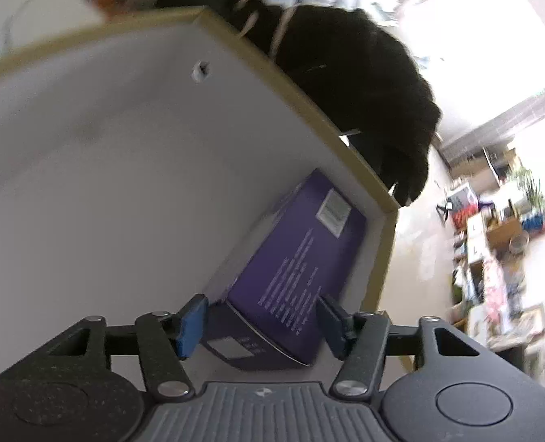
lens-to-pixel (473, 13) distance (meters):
2.53
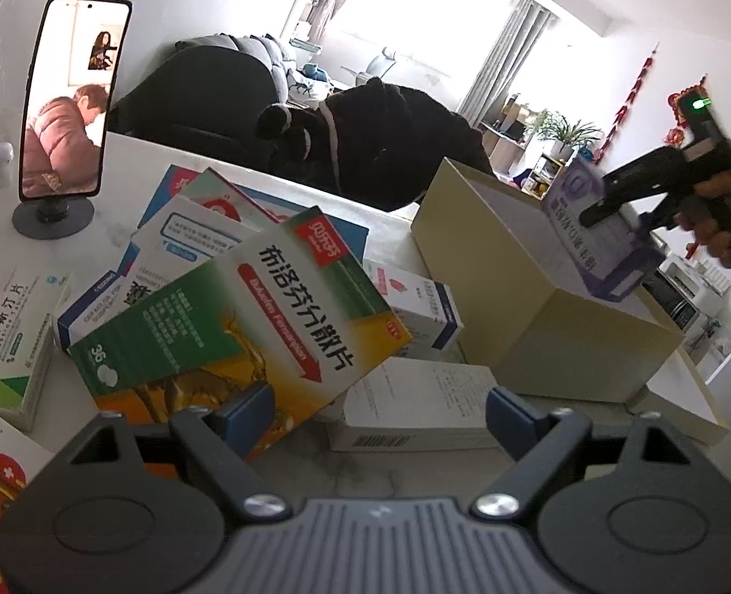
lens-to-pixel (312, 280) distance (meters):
0.19
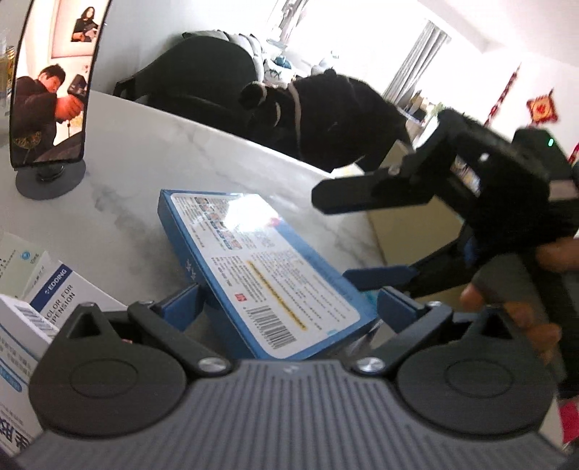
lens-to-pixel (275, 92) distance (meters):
0.78
